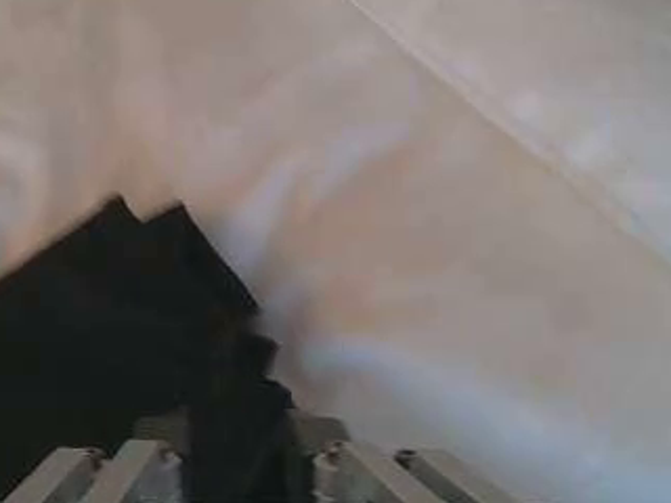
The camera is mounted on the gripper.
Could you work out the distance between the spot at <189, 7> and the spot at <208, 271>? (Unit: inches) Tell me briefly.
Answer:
Straight-line distance, the spot at <189, 7> to the spot at <208, 271>: 7 in.
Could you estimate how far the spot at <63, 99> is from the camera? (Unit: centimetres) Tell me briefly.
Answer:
The range from the camera to the spot at <63, 99> is 41 cm.
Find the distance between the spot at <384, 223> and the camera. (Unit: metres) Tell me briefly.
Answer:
The z-distance from the camera to the spot at <384, 223> is 0.31 m.
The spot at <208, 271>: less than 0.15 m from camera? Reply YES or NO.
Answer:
NO
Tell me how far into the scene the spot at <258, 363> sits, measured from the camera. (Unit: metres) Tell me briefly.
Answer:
The spot at <258, 363> appears at a camera distance of 0.29 m.
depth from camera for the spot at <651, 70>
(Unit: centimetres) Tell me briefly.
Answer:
Measured from the camera, the spot at <651, 70> is 26 cm away.
